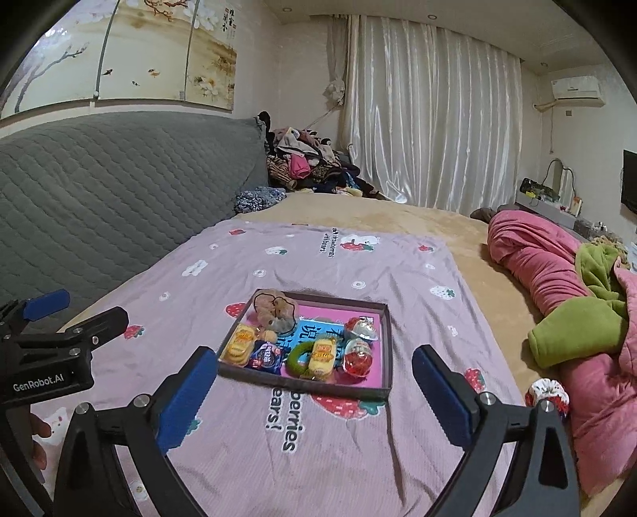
distance from camera to the dark shallow tray near 302,383 - 36.7 centimeters
the blue packet near 266,356 to the dark shallow tray near 302,383 straight line - 8.1 centimeters
extra depth of point 328,76 over point 347,384 - 167.5 centimeters
the blue packet near 266,356 observed depth - 40.4 centimeters
point 454,433 distance from viewpoint - 6.4 centimeters
nearer of point 192,381 and point 396,323 - point 192,381
